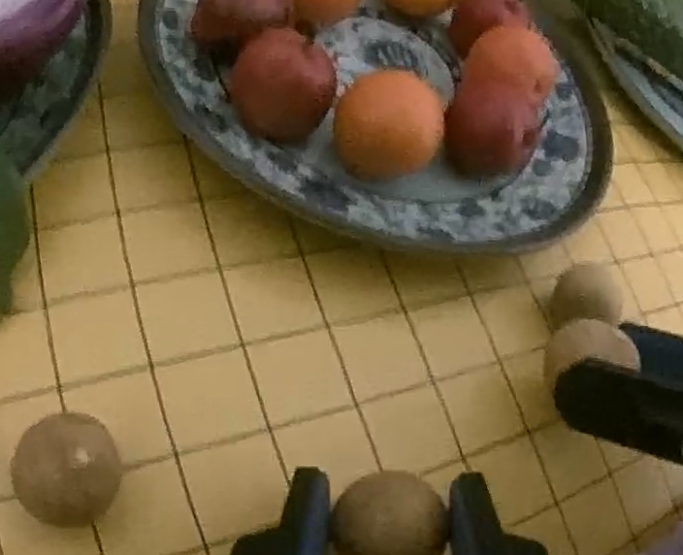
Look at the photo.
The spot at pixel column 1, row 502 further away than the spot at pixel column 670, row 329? No
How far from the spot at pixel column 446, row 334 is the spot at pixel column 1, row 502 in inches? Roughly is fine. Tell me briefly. roughly 5 in
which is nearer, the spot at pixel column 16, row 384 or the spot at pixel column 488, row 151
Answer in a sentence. That would be the spot at pixel column 16, row 384.
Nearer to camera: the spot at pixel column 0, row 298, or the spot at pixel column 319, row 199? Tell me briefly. the spot at pixel column 0, row 298
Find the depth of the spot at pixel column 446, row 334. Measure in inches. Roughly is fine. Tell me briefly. About 7 in from the camera.
